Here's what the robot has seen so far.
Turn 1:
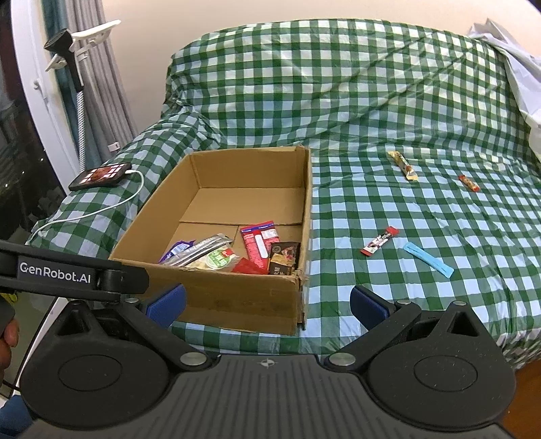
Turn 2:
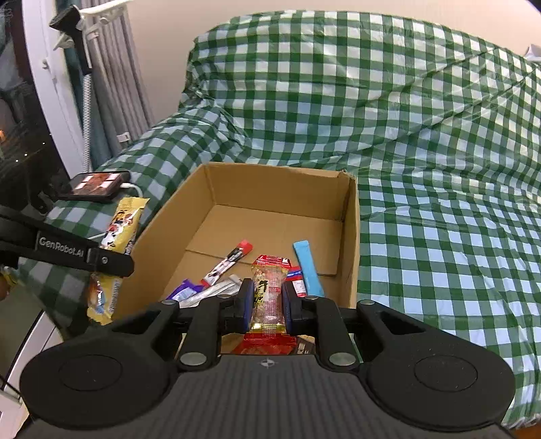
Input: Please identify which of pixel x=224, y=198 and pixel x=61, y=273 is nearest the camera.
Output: Pixel x=61, y=273
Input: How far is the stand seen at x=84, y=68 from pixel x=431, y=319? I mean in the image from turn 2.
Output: Around 102.7cm
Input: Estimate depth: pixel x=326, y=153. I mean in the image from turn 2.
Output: Around 59.2cm
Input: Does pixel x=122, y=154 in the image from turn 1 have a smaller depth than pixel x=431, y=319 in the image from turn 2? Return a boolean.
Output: False
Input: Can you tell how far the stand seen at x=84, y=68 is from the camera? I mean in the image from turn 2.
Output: Around 49.5cm
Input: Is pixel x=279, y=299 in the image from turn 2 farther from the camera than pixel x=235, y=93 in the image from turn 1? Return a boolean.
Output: False
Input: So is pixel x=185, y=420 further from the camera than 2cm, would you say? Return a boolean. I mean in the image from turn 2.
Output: True
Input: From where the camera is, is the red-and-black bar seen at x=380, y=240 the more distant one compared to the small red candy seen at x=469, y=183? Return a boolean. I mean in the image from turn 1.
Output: False
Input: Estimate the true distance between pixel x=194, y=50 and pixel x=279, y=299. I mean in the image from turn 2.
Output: Around 76.5cm
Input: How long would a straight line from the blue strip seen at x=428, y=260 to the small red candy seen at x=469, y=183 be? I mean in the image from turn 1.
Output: Around 34.5cm
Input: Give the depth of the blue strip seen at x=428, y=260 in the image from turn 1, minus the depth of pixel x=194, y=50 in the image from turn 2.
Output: -21.4cm
